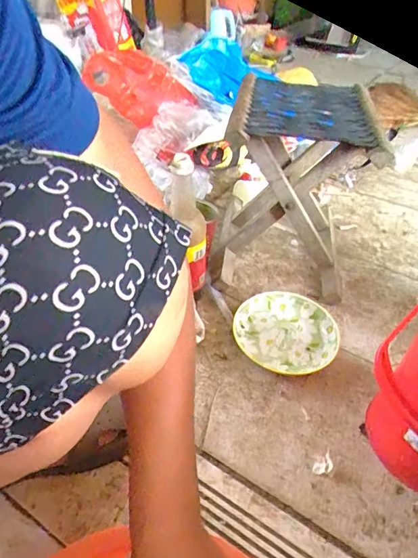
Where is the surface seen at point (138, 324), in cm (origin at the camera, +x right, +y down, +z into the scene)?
(-3.0, 1.9, 16.7)

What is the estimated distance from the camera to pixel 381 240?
3.017ft

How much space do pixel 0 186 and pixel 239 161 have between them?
0.99 meters

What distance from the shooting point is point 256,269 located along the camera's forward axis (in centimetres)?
84.7

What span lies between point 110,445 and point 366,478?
33.8cm

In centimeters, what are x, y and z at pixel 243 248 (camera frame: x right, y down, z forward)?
(7.5, -6.6, 85.6)

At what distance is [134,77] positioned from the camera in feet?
4.35

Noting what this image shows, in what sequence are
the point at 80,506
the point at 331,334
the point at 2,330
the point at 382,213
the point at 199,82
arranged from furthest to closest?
1. the point at 199,82
2. the point at 382,213
3. the point at 331,334
4. the point at 80,506
5. the point at 2,330

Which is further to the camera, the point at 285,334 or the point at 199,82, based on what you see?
the point at 199,82

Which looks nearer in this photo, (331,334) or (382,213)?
(331,334)

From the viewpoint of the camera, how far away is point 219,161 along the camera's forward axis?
109.4 cm

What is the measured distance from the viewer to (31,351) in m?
0.15

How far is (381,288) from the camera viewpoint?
81.5cm

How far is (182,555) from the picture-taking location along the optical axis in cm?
27.1

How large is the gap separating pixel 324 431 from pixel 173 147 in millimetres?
857

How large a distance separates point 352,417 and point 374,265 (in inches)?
14.79

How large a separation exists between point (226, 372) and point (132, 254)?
510 mm

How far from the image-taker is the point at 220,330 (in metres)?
0.70

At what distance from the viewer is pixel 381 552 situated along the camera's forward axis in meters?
0.47

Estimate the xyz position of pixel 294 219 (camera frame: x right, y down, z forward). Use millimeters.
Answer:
(162, -113, 757)

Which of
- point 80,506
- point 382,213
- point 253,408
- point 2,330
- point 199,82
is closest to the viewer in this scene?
point 2,330

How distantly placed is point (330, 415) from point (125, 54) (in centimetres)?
135.6

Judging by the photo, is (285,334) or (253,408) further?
(285,334)
